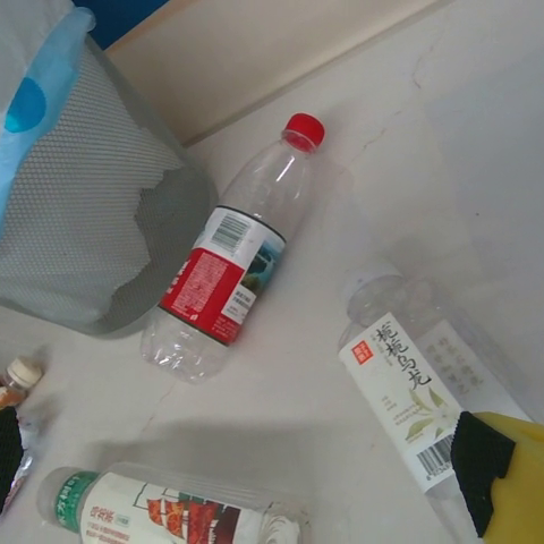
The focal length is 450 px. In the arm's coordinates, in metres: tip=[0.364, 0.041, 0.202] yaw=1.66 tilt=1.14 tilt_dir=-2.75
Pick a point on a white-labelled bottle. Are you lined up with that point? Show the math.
White-labelled bottle: pixel (414, 397)
Spot straight below the gripper: (435, 508)
Error right in the image ≈ 0.011 m (measured parallel to the ground, though from here the point appears left of the landing spot)
Error up in the image ≈ 0.042 m
Image right, in the arm's axes = (cos(yaw), sin(yaw)) = (cos(1.66), sin(1.66)) = (-0.089, 0.996)
Image up, in the arm's axes = (-sin(yaw), cos(yaw)) = (-0.996, -0.089)
Move = error right · image right + error up · image up = 0.011 · (-0.089, 0.996) + 0.042 · (-0.996, -0.089) = (-0.043, 0.007) m
New position = tip + move = (0.364, 0.041) + (-0.043, 0.007) = (0.321, 0.048) m
Length of the move = √((-0.043)² + 0.007²) = 0.044 m
Lined up (within 0.02 m)? 0.044 ≥ 0.02, so no
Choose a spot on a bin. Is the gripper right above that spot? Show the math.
Bin: pixel (62, 215)
Spot straight below the gripper: (435, 508)
Error right in the image ≈ -0.171 m
Error up in the image ≈ 0.173 m
Image right, in the arm's axes = (cos(yaw), sin(yaw)) = (cos(1.66), sin(1.66)) = (-0.089, 0.996)
Image up, in the arm's axes = (-sin(yaw), cos(yaw)) = (-0.996, -0.089)
Move = error right · image right + error up · image up = -0.171 · (-0.089, 0.996) + 0.173 · (-0.996, -0.089) = (-0.157, -0.186) m
New position = tip + move = (0.364, 0.041) + (-0.157, -0.186) = (0.207, -0.145) m
Length of the move = √((-0.157)² + (-0.186)²) = 0.243 m
Lined up (within 0.02 m)? 0.243 ≥ 0.02, so no
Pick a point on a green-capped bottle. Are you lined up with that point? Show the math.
Green-capped bottle: pixel (164, 510)
Spot straight below the gripper: (435, 508)
Error right in the image ≈ -0.127 m
Error up in the image ≈ -0.001 m
Image right, in the arm's axes = (cos(yaw), sin(yaw)) = (cos(1.66), sin(1.66)) = (-0.089, 0.996)
Image up, in the arm's axes = (-sin(yaw), cos(yaw)) = (-0.996, -0.089)
Move = error right · image right + error up · image up = -0.127 · (-0.089, 0.996) + (-0.001) · (-0.996, -0.089) = (0.012, -0.126) m
New position = tip + move = (0.364, 0.041) + (0.012, -0.126) = (0.376, -0.085) m
Length of the move = √(0.012² + (-0.126)²) = 0.127 m
Lined up (within 0.02 m)? 0.127 ≥ 0.02, so no
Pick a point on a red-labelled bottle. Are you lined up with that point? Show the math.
Red-labelled bottle: pixel (232, 266)
Spot straight below the gripper: (435, 508)
Error right in the image ≈ -0.092 m
Error up in the image ≈ 0.153 m
Image right, in the arm's axes = (cos(yaw), sin(yaw)) = (cos(1.66), sin(1.66)) = (-0.089, 0.996)
Image up, in the arm's axes = (-sin(yaw), cos(yaw)) = (-0.996, -0.089)
Move = error right · image right + error up · image up = -0.092 · (-0.089, 0.996) + 0.153 · (-0.996, -0.089) = (-0.144, -0.105) m
New position = tip + move = (0.364, 0.041) + (-0.144, -0.105) = (0.220, -0.064) m
Length of the move = √((-0.144)² + (-0.105)²) = 0.178 m
Lined up (within 0.02 m)? 0.178 ≥ 0.02, so no
